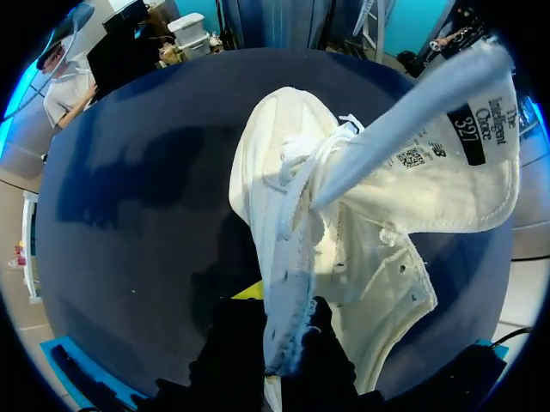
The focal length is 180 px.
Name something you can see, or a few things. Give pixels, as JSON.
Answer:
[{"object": "tongue", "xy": [447, 164]}]

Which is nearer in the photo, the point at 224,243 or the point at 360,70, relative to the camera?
the point at 224,243

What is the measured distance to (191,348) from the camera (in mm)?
155

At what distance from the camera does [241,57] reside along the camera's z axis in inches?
8.77

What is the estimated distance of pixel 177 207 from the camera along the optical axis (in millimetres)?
183

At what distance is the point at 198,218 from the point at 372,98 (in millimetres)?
291

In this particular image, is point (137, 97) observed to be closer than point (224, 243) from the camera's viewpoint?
No

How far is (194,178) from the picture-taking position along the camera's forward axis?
0.188m

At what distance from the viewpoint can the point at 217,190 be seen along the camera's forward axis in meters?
0.185

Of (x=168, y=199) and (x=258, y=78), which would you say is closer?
(x=168, y=199)

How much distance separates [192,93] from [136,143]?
11.2 cm

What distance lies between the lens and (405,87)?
0.215 metres

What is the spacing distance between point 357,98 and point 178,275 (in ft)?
1.070

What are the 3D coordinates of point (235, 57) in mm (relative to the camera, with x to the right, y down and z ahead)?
(-66, -263, 224)

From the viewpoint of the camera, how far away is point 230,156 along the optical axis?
191 millimetres

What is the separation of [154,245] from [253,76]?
26.4cm

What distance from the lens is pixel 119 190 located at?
18.8 centimetres

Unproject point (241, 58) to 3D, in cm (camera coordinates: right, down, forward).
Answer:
(-5.3, -25.3, 22.2)
